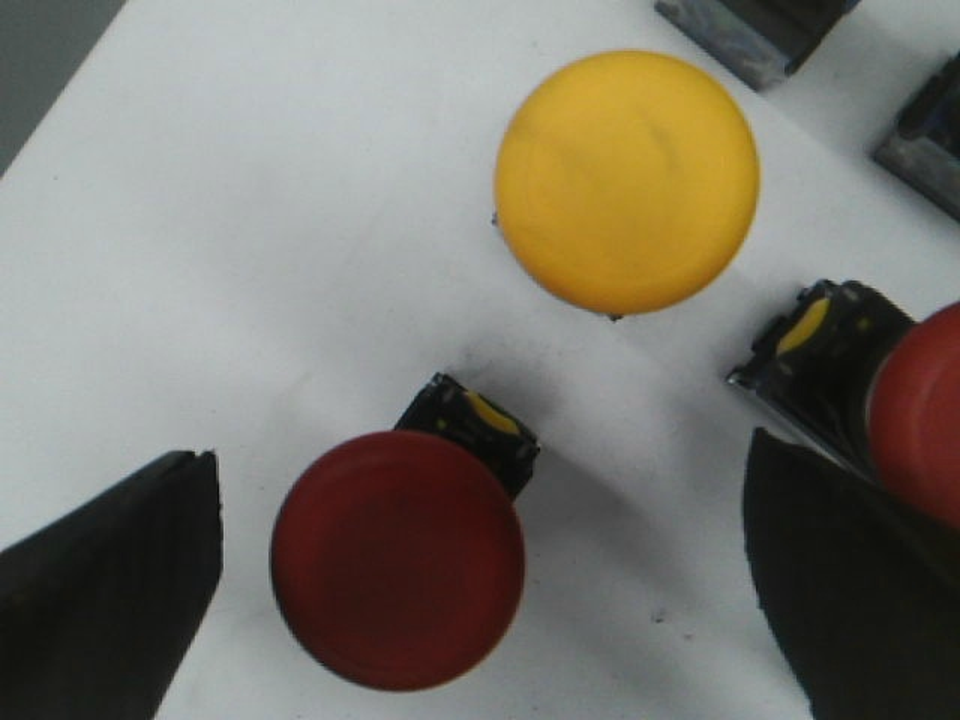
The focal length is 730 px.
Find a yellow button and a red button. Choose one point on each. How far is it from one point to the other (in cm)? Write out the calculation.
Yellow button: at (629, 180), depth: about 10.5 cm
Red button: at (398, 560), depth: about 10.9 cm
Difference in the image plane: about 6.5 cm
Depth difference = 10.9 - 10.5 = 0.4 cm
Distance = sqrt(difference in the image plane^2 + depth difference^2) = sqrt(6.5^2 + 0.4^2) = 6.5 cm
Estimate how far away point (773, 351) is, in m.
0.147
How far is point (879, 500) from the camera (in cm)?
8.0
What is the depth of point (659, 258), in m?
0.106
